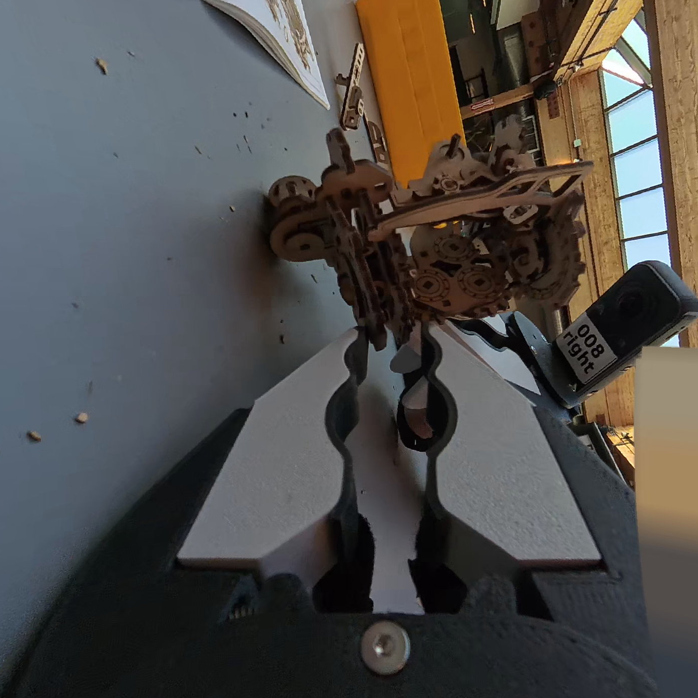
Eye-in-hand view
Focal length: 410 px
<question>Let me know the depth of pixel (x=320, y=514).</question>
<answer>0.071 m</answer>
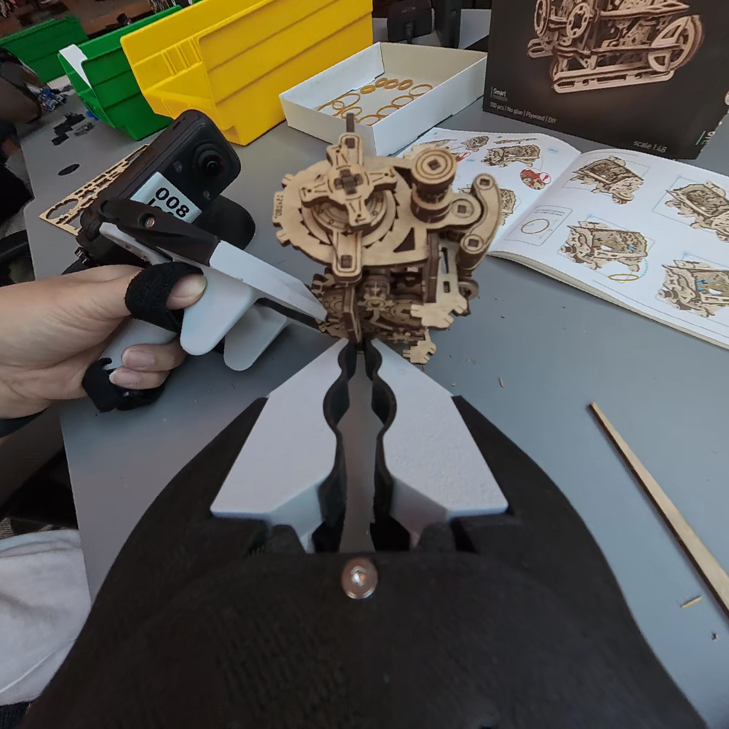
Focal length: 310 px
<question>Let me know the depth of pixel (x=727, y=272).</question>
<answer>0.175 m</answer>
